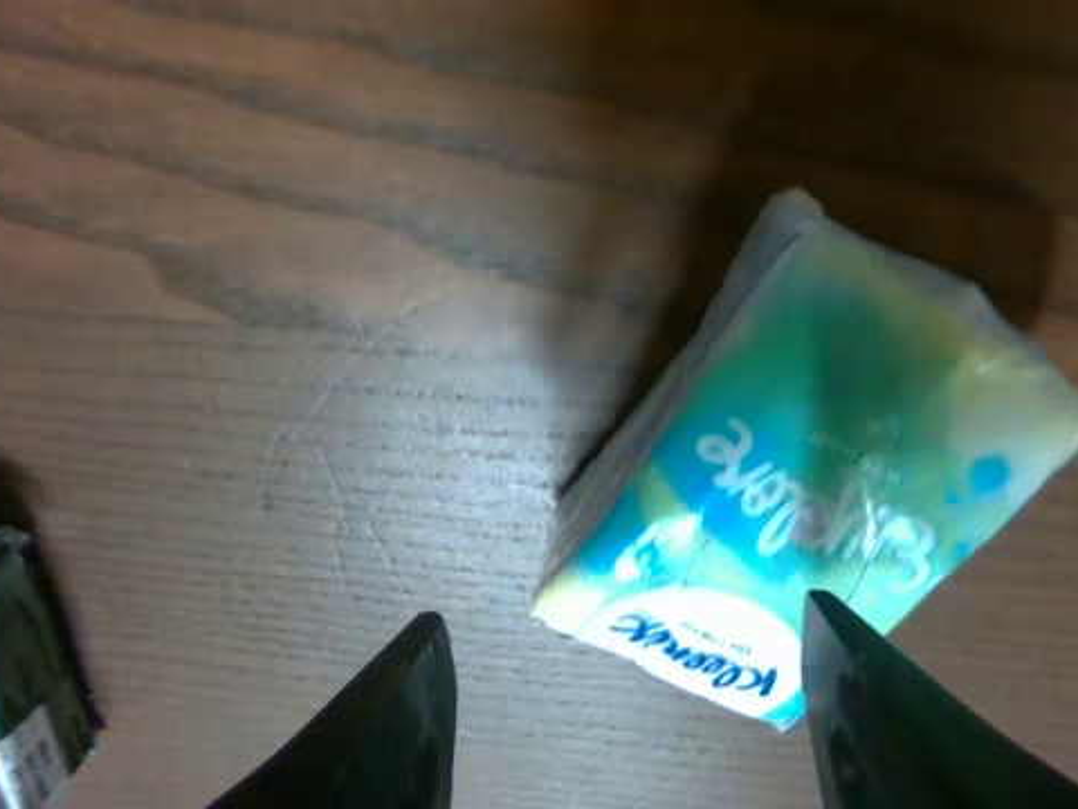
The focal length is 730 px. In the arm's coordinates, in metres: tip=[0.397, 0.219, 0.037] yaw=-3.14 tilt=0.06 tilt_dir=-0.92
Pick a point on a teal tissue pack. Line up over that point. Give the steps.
Teal tissue pack: at (847, 434)
Spot straight below the gripper: (612, 598)
Error right in the image ≈ 0.031 m
Error up in the image ≈ 0.027 m
Image right, in the arm's axes = (cos(yaw), sin(yaw)) = (cos(-3.14), sin(-3.14)) = (-1.000, -0.002)
Image up, in the arm's axes = (-sin(yaw), cos(yaw)) = (0.002, -1.000)
Move = error right * image right + error up * image up = 0.031 * (-1.000, -0.002) + 0.027 * (0.002, -1.000) = (-0.031, -0.027) m
New position = tip + move = (0.397, 0.219) + (-0.031, -0.027) = (0.366, 0.192) m
Length of the move = sqrt((-0.031)^2 + (-0.027)^2) = 0.041 m
Lined up before the move (within 0.02 m)? 0.041 >= 0.02, so no
